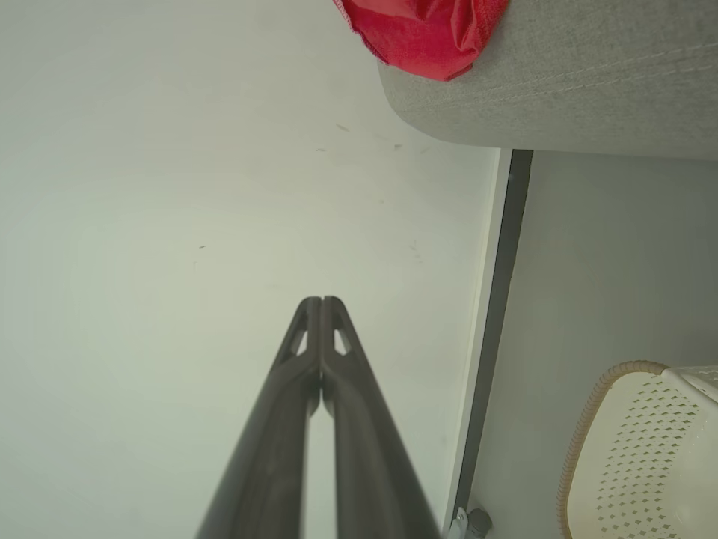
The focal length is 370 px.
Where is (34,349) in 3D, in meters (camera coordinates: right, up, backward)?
(-0.598, -0.145, -0.608)

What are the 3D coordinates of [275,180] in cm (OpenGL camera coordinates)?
(-13.9, 14.8, -60.5)

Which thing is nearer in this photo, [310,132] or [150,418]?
[310,132]

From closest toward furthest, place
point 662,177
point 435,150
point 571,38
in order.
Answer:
point 571,38, point 662,177, point 435,150

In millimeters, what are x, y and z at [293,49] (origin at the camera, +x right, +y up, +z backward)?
(-97, 323, -548)

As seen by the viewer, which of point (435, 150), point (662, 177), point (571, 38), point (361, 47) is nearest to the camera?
point (571, 38)

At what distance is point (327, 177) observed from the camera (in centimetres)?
62.1

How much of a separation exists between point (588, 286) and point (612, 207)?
122 mm

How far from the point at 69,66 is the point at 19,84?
0.077 meters

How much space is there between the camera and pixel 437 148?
63.9cm

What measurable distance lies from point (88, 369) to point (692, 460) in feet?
3.127

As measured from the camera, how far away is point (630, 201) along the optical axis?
0.505m

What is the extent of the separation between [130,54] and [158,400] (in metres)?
0.611

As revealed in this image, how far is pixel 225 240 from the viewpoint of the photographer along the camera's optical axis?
24.51 inches

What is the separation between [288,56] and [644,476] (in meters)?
0.747

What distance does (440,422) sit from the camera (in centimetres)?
86.9

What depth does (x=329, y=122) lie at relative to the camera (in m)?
0.593

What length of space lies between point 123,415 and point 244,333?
1.042 feet

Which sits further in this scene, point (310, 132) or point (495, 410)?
point (495, 410)

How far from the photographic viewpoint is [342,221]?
653 mm

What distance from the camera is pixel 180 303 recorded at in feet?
2.110

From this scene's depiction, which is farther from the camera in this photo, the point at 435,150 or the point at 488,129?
the point at 435,150

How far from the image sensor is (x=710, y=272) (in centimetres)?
41.4
